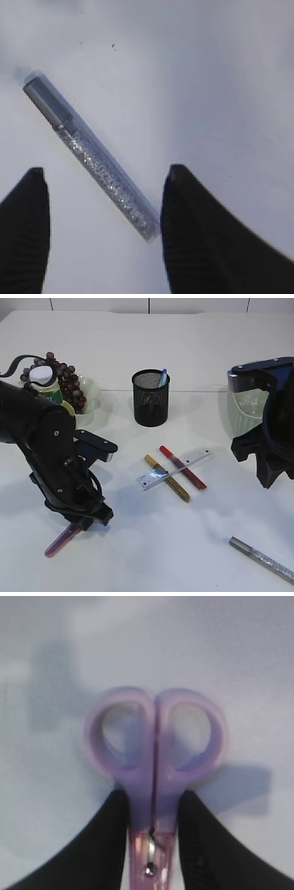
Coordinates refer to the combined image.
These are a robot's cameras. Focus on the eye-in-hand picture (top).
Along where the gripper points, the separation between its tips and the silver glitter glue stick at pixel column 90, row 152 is 11.6 centimeters.
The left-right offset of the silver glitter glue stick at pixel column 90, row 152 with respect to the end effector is 0.6 centimeters left.
